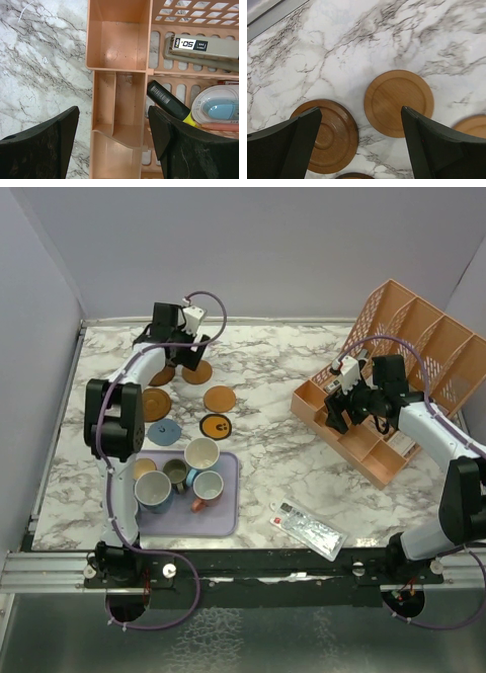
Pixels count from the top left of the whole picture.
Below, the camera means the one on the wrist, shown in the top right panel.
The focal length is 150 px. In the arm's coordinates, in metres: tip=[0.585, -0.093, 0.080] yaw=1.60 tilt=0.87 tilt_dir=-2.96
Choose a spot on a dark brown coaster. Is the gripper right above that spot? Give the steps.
Dark brown coaster: at (327, 136)
Going straight down, the gripper lands at: (368, 104)
Offset right in the image ≈ -0.062 m
Offset up in the image ≈ -0.048 m
Image right, in the arm's axes = (cos(yaw), sin(yaw)) = (cos(1.60), sin(1.60)) = (-0.029, 1.000)
Image up, in the arm's axes = (-sin(yaw), cos(yaw)) = (-1.000, -0.029)
Move = offset right × image right + offset up × image up = -0.062 × (-0.029, 1.000) + (-0.048) × (-1.000, -0.029) = (0.050, -0.061) m
Goal = tip + move = (0.585, -0.093) + (0.050, -0.061) = (0.635, -0.154) m
Length of the move = √(0.050² + (-0.061)²) = 0.079 m
Lined up (within 0.02 m)? 0.079 ≥ 0.02, so no
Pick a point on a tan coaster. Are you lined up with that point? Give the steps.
Tan coaster: at (398, 102)
Going straight down, the gripper lands at: (368, 104)
Offset right in the image ≈ 0.039 m
Offset up in the image ≈ 0.003 m
Image right, in the arm's axes = (cos(yaw), sin(yaw)) = (cos(1.60), sin(1.60)) = (-0.029, 1.000)
Image up, in the arm's axes = (-sin(yaw), cos(yaw)) = (-1.000, -0.029)
Move = offset right × image right + offset up × image up = 0.039 × (-0.029, 1.000) + 0.003 × (-1.000, -0.029) = (-0.004, 0.039) m
Goal = tip + move = (0.585, -0.093) + (-0.004, 0.039) = (0.581, -0.054) m
Length of the move = √((-0.004)² + 0.039²) = 0.039 m
Lined up (within 0.02 m)? 0.039 ≥ 0.02, so no
